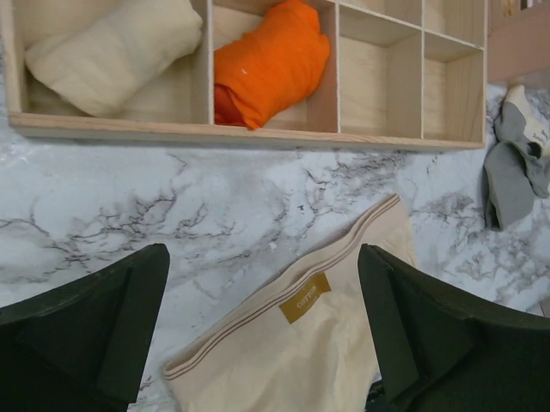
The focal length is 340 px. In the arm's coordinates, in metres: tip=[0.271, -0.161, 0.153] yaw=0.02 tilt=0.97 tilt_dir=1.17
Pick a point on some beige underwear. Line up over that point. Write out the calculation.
Beige underwear: at (293, 349)
Spot straight below the gripper: (180, 230)
Offset right in the picture ≈ 0.111 m
Offset up in the picture ≈ -0.123 m
Picture right, in the arm's axes = (cos(yaw), sin(yaw)) = (cos(0.02), sin(0.02)) = (1.000, 0.020)
Picture up, in the arm's axes = (-sin(yaw), cos(yaw)) = (-0.020, 1.000)
Move = offset right × picture right + offset up × picture up = 0.111 × (1.000, 0.020) + (-0.123) × (-0.020, 1.000) = (0.113, -0.121) m
New position = tip + move = (0.271, -0.161) + (0.113, -0.121) = (0.384, -0.282) m
Distance to move = √(0.113² + (-0.121)²) = 0.166 m
Lined up before the move (within 0.02 m)? 0.166 ≥ 0.02, so no
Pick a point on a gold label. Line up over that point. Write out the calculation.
Gold label: at (295, 308)
Spot straight below the gripper: (180, 230)
Offset right in the picture ≈ 0.107 m
Offset up in the picture ≈ -0.079 m
Picture right, in the arm's axes = (cos(yaw), sin(yaw)) = (cos(0.02), sin(0.02)) = (1.000, 0.020)
Picture up, in the arm's axes = (-sin(yaw), cos(yaw)) = (-0.020, 1.000)
Move = offset right × picture right + offset up × picture up = 0.107 × (1.000, 0.020) + (-0.079) × (-0.020, 1.000) = (0.109, -0.077) m
New position = tip + move = (0.271, -0.161) + (0.109, -0.077) = (0.380, -0.238) m
Distance to move = √(0.109² + (-0.077)²) = 0.133 m
Lined up before the move (within 0.02 m)? 0.133 ≥ 0.02, so no
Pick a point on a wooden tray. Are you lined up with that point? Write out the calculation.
Wooden tray: at (401, 86)
Spot straight below the gripper: (180, 230)
Offset right in the picture ≈ 0.224 m
Offset up in the picture ≈ 0.145 m
Picture right, in the arm's axes = (cos(yaw), sin(yaw)) = (cos(0.02), sin(0.02)) = (1.000, 0.020)
Picture up, in the arm's axes = (-sin(yaw), cos(yaw)) = (-0.020, 1.000)
Move = offset right × picture right + offset up × picture up = 0.224 × (1.000, 0.020) + 0.145 × (-0.020, 1.000) = (0.221, 0.149) m
New position = tip + move = (0.271, -0.161) + (0.221, 0.149) = (0.492, -0.012) m
Distance to move = √(0.221² + 0.149²) = 0.267 m
Lined up (within 0.02 m)? 0.267 ≥ 0.02, so no
